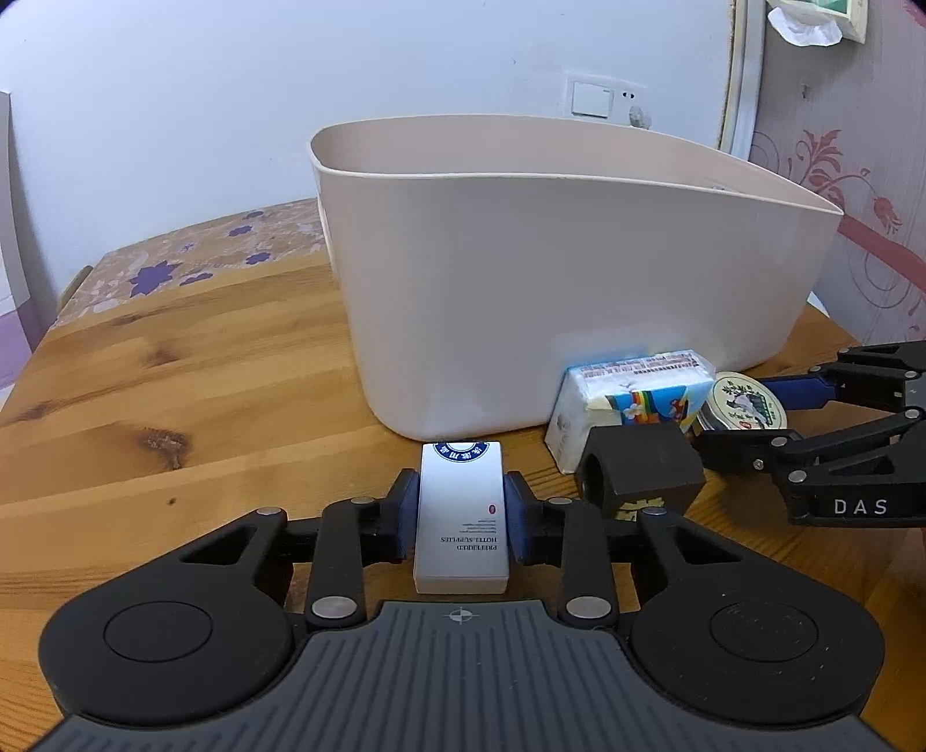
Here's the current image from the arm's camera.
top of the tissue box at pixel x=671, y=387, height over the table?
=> ~1.9 inches
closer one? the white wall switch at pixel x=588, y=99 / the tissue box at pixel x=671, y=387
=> the tissue box
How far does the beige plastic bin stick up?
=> ~4.7 inches
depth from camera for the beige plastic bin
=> ~4.8 inches
